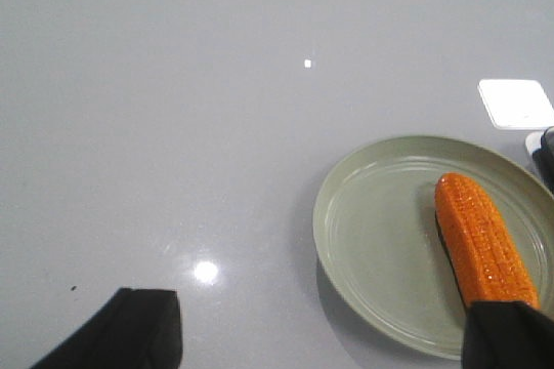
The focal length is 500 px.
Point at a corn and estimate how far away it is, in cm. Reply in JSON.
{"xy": [489, 271], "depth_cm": 33.3}
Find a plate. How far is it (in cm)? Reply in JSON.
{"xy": [383, 259], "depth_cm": 37.4}
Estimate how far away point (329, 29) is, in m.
0.571
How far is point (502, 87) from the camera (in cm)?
53.2
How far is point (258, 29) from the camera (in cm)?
55.8
